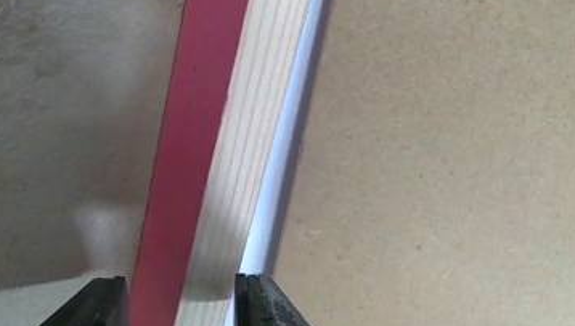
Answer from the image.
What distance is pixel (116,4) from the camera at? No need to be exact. ~125mm.
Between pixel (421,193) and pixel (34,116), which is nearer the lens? Pixel (34,116).
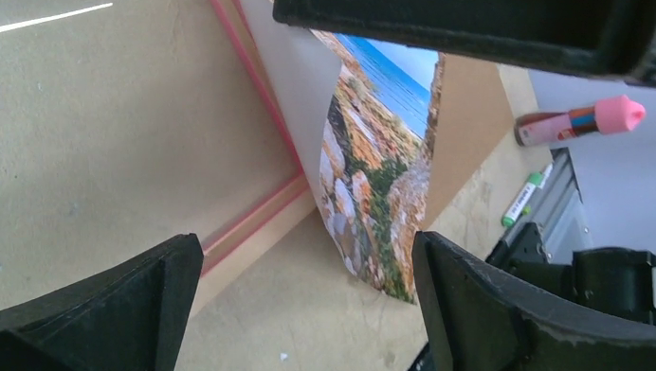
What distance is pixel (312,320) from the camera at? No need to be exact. ~282mm.
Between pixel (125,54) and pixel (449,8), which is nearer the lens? Pixel (449,8).
